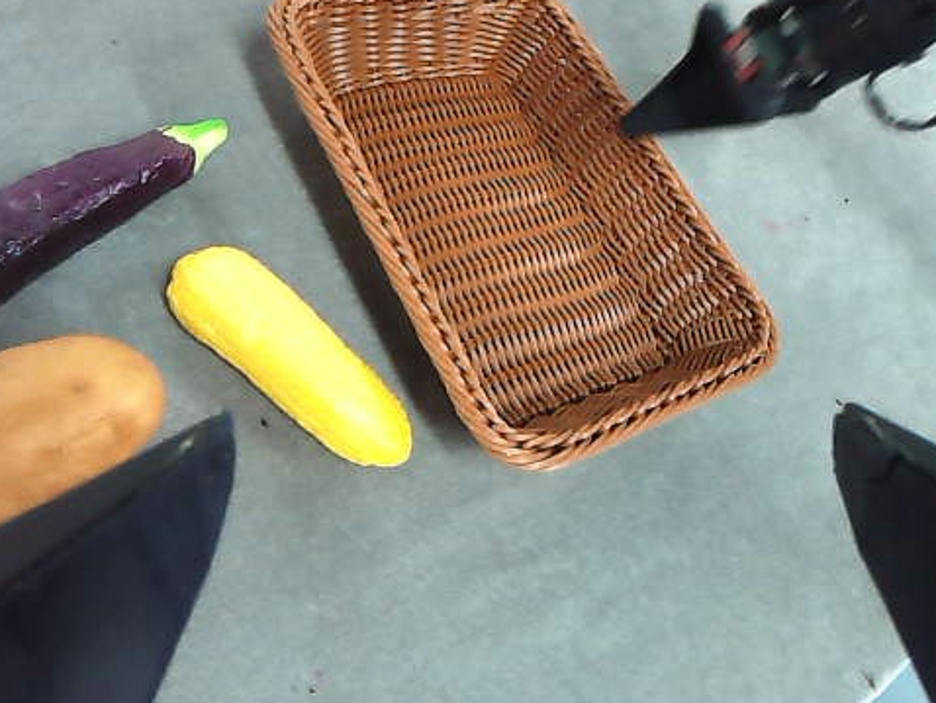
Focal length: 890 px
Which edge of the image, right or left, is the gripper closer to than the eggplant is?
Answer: right
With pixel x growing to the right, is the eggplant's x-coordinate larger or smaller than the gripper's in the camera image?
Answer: smaller
